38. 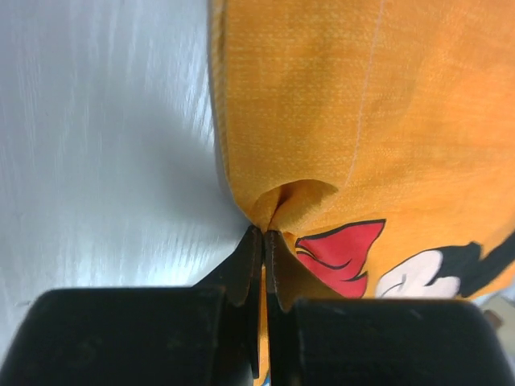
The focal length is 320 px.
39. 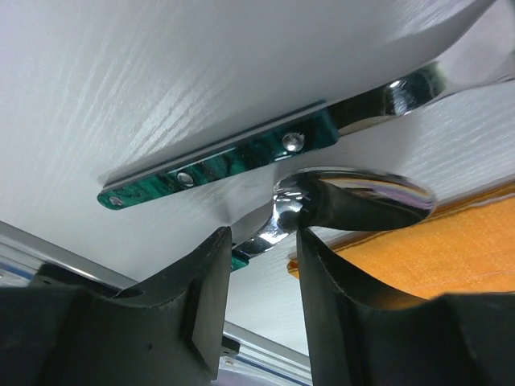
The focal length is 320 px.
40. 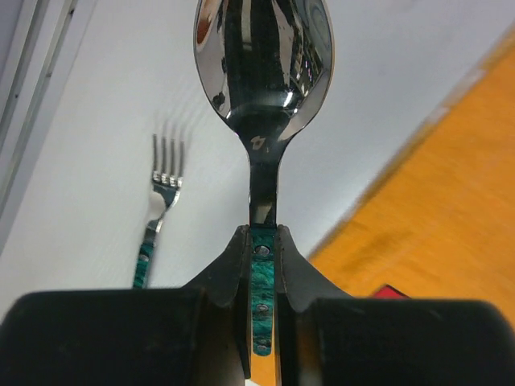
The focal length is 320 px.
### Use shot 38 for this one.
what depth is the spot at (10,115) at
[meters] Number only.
0.079

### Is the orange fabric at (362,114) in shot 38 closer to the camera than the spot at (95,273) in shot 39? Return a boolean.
True

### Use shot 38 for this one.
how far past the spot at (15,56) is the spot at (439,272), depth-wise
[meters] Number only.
0.223

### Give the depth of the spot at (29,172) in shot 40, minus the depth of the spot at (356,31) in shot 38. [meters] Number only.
0.152

